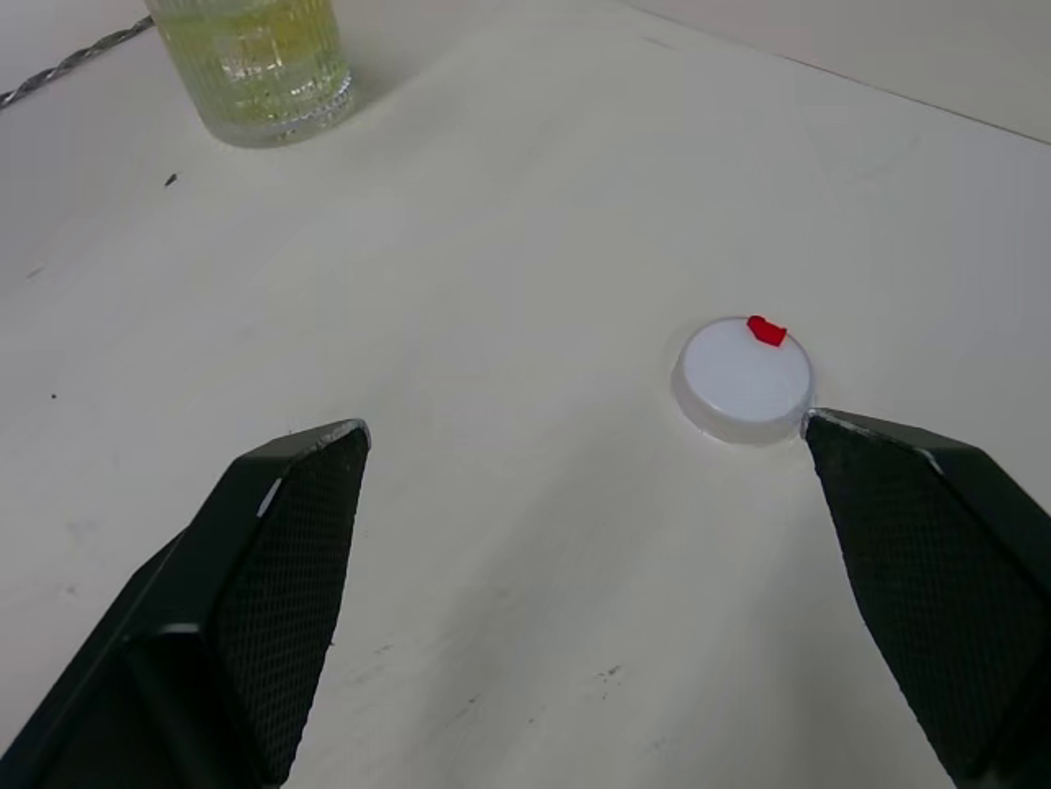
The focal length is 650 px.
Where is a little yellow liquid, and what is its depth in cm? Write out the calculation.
Pixel: (265, 69)
Edge pixels: (181, 73), (348, 73)
Span in the image = 348 - 181 = 167 px
Actual span: about 6.5 cm
Distance from the camera = focal length * actual span / span in the image = 650 * 6.5 / 167 = 25.3 cm
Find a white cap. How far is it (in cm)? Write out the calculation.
Pixel: (743, 382)
Edge pixels: (718, 436), (773, 325)
Span in the image = sqrt((773 - 718)^2 + (436 - 325)^2) = 124 px
Actual span: about 3.6 cm
Distance from the camera = focal length * actual span / span in the image = 650 * 3.6 / 124 = 18.9 cm
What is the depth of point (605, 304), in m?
0.21
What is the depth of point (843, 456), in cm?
9.1
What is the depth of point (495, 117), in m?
0.28
